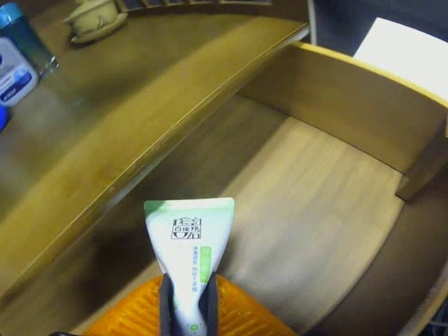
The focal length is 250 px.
- What's the z-distance of the white-and-blue bottle at (0, 68) from the camera? (Unit: inches) Just the number.
= 6.8
- Camera distance of the spot at (108, 327)? (Unit: inches) Just the number.
= 2.9
- I'm trying to tell which is farther from the camera, the spot at (81, 319) or the spot at (4, 231).
= spot at (81, 319)
- Say how far the white-and-blue bottle at (0, 68) is from the blue-capped bottle at (24, 38). (Unit: inches) Just the number.
= 2.2
- What is the depth separation between the spot at (355, 245) and the spot at (157, 191), the farther of the two? (Unit: inches) Just the number.
= 1.9
